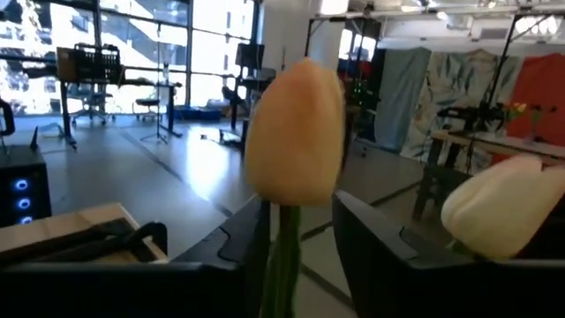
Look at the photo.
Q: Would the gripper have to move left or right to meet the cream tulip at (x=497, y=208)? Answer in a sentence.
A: That's right.
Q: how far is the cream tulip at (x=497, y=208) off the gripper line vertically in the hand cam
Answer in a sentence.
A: Moving 4 millimetres down aligns it.
